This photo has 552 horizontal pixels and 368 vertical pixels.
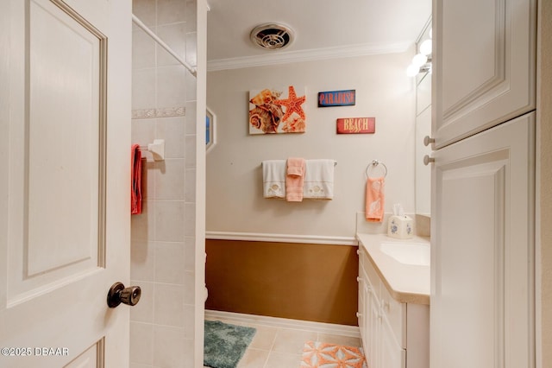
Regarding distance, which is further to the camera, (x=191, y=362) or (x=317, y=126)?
(x=317, y=126)

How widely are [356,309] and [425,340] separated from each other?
128 cm

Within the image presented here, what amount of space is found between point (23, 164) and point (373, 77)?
2.25 m

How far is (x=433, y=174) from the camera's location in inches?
31.2

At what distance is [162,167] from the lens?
1.43 m

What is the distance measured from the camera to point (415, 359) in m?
0.85

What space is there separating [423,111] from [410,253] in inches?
42.6

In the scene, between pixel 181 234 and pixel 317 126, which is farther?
pixel 317 126

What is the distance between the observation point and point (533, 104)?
15.3 inches

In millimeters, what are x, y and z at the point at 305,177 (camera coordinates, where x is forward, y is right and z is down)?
(2070, 261, -57)

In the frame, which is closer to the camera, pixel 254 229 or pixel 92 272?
pixel 92 272

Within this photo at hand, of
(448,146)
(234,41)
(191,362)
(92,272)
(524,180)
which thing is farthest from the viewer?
(234,41)

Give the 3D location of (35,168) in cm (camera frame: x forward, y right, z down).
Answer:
(46, -46, -3)

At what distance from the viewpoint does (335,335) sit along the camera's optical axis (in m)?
2.01

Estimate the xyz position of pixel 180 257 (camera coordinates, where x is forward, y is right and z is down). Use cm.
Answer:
(141, -57, 44)

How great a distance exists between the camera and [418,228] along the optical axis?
1.94m

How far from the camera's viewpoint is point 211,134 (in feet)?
7.43

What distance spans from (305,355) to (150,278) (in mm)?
1254

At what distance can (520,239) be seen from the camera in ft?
1.33

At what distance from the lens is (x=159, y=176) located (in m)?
1.43

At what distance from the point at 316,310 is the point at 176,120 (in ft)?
6.20

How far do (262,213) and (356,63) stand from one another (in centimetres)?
157

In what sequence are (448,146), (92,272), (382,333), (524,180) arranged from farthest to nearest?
(382,333) → (448,146) → (92,272) → (524,180)
